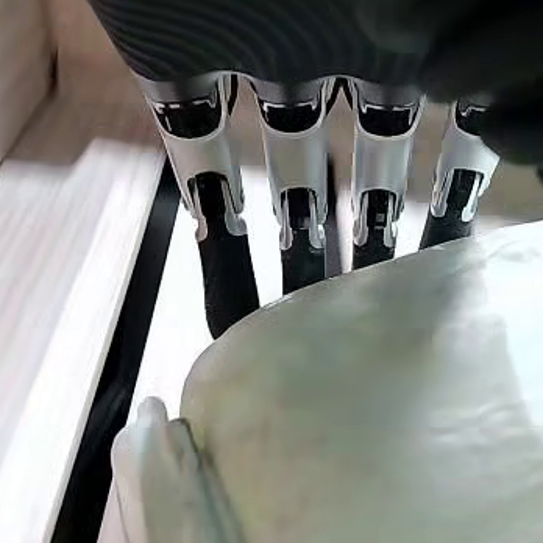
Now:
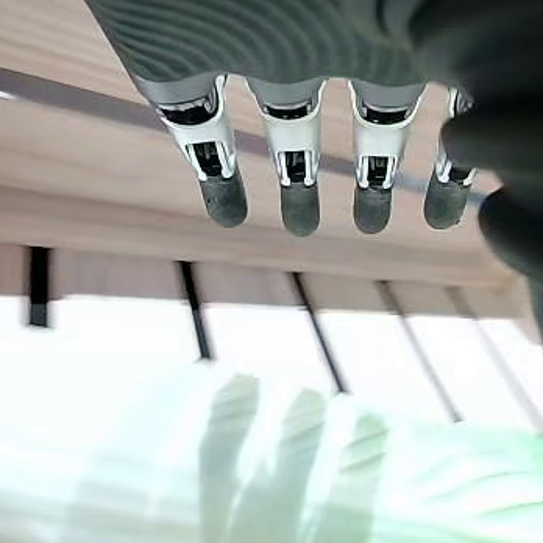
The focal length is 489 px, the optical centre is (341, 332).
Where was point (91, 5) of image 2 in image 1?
on the gripper
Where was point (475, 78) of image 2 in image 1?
on the gripper
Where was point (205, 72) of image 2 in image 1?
on the gripper
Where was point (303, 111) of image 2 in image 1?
on the gripper
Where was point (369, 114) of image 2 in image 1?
on the gripper
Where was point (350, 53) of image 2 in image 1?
on the gripper
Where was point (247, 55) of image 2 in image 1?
on the gripper
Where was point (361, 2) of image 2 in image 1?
on the gripper
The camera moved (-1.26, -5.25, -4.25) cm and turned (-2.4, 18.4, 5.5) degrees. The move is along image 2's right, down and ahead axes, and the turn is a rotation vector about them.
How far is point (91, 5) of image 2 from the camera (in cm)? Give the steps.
Same point in image 1: it moves with the camera, so can't triangulate
Depth ≈ 6.9 cm
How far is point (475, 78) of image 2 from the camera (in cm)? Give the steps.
Same point in image 1: it moves with the camera, so can't triangulate
Depth ≈ 5.5 cm
